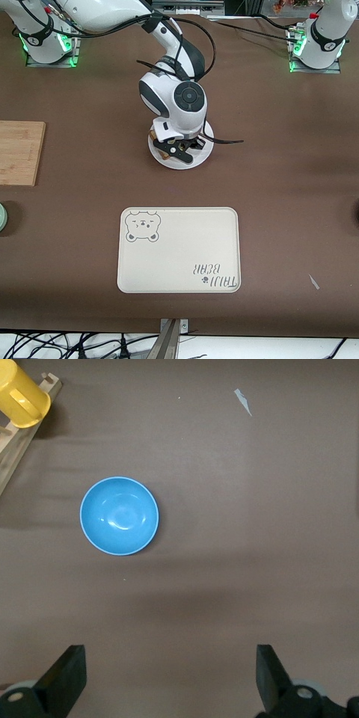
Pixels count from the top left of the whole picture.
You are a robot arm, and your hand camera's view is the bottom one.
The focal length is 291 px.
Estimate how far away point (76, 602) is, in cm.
56.2
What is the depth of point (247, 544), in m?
0.553
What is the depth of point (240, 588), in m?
0.564
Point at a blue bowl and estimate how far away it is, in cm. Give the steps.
Position in the image: (119, 516)
Edges: (83, 498), (155, 534)
Size in pixels = sqrt((155 - 83)**2 + (534 - 498)**2) = 80 px
Actual size ~ 13.5 cm
Distance from the camera = focal length * actual size / size in pixels = 291 * 13.5 / 80 = 49.1 cm
